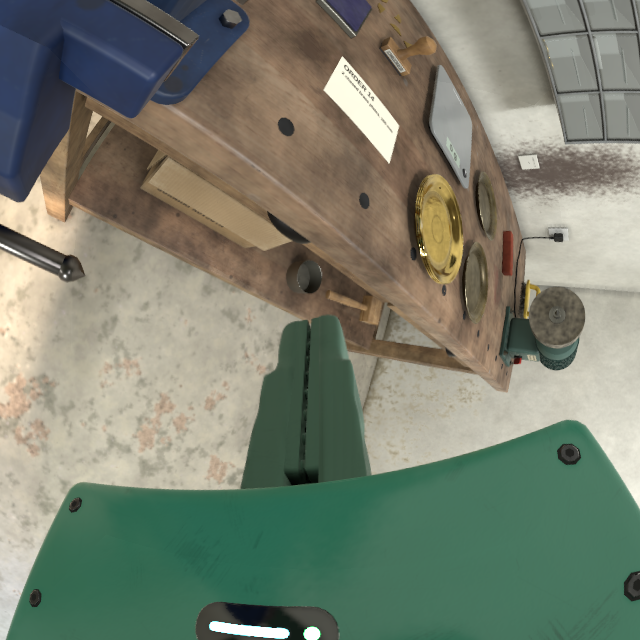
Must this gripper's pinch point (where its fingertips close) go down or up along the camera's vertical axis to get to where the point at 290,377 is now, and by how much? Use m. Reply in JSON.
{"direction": "down", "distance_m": 0.017}

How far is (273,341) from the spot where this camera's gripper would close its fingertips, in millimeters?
1228

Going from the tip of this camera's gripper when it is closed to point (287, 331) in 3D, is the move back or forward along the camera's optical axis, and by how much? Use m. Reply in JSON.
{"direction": "back", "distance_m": 0.028}

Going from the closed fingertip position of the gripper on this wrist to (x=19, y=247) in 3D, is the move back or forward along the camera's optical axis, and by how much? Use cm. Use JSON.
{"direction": "back", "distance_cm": 5.9}

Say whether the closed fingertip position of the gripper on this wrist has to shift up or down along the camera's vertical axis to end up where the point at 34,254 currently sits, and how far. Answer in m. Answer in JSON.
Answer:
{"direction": "up", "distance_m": 0.027}

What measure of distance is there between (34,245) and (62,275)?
1.9 centimetres

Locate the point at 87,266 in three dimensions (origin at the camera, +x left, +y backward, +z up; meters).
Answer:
(0.724, -0.794, 0.167)

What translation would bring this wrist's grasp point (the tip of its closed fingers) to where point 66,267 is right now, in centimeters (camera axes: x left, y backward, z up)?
(10.6, 4.3, 2.2)

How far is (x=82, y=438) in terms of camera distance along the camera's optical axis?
2.610 feet

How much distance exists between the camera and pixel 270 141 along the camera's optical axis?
231 mm

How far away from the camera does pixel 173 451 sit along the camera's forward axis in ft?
3.425

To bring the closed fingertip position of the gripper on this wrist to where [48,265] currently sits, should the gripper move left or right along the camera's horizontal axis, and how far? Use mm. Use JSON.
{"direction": "left", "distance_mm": 114}

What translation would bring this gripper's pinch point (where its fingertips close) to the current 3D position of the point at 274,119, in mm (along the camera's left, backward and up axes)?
(37, -84, 170)

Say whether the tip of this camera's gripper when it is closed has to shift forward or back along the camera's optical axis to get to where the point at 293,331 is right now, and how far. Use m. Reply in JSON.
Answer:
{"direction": "back", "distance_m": 0.030}

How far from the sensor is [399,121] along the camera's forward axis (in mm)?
368

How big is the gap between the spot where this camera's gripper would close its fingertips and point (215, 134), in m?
0.163

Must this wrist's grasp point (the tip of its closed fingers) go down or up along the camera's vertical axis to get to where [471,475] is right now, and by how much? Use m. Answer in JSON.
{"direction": "down", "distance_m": 0.023}

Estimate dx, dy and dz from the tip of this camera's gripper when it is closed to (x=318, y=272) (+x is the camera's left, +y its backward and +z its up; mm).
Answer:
(4, -956, 166)

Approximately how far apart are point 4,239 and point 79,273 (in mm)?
40
